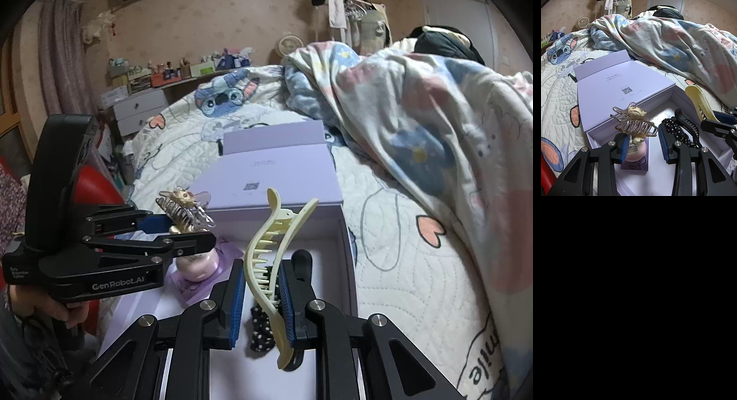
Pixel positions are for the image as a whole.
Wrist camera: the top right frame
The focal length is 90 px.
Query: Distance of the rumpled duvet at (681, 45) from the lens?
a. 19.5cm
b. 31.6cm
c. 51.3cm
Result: b.
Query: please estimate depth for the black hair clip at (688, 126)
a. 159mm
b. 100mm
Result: a.
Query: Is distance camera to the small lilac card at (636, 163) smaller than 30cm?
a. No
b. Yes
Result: b.
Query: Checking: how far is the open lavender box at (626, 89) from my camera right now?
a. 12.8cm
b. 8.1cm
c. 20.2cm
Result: c.
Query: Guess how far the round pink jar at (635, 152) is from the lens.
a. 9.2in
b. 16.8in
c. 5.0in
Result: c.
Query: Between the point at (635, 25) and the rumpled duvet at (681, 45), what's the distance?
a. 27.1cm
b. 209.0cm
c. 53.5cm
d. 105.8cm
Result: a.
